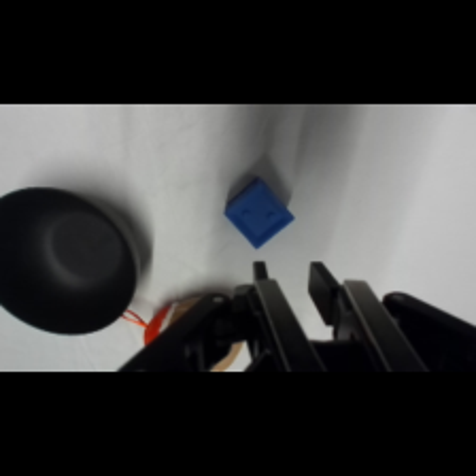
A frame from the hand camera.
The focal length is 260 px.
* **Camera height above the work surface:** 323 mm
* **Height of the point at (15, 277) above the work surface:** 37 mm
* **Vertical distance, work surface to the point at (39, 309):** 44 mm
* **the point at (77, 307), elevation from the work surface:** 28 mm
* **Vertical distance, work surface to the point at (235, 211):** 50 mm
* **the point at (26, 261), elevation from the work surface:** 21 mm
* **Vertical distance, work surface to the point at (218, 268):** 0 mm
